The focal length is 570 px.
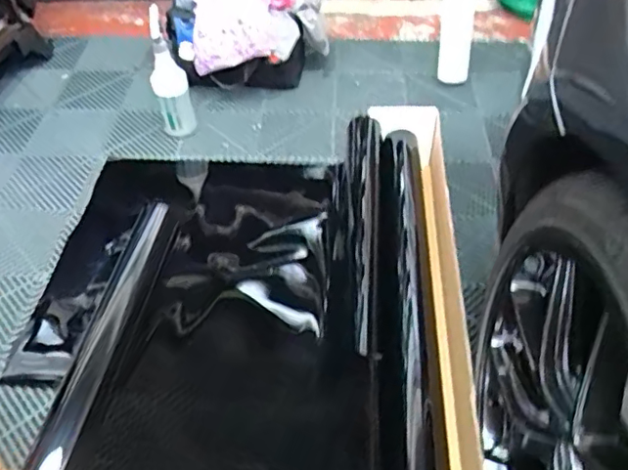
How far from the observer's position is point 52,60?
5.748ft

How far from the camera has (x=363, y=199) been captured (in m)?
1.42

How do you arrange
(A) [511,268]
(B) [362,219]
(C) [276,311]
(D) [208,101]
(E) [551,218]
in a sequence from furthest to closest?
(C) [276,311]
(D) [208,101]
(B) [362,219]
(A) [511,268]
(E) [551,218]

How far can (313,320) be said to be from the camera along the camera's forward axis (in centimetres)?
179.1

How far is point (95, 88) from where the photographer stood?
1.67m

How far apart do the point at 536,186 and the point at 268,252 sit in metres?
1.31

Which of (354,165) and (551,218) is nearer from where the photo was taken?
(551,218)

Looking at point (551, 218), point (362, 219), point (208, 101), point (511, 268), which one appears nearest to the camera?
point (551, 218)

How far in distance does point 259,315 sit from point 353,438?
0.94 metres

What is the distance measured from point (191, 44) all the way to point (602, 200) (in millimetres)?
1275

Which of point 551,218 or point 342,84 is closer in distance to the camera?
point 551,218

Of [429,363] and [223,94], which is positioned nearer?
[429,363]

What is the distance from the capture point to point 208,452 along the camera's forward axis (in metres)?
1.03

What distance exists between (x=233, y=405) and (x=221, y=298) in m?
0.89

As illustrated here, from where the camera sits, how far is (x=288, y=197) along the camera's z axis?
2195 millimetres

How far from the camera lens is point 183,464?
100.7cm

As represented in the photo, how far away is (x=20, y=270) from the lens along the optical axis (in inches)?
47.62

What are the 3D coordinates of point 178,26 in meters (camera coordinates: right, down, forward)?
(-0.364, -0.559, 1.553)

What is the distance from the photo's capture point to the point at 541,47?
1.77 metres

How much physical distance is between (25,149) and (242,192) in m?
0.92

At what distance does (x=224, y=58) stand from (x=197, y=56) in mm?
78

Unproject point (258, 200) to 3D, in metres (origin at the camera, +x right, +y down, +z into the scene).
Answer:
(-0.220, -0.136, 2.289)

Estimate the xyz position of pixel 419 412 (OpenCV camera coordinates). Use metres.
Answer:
(0.183, 0.309, 0.982)
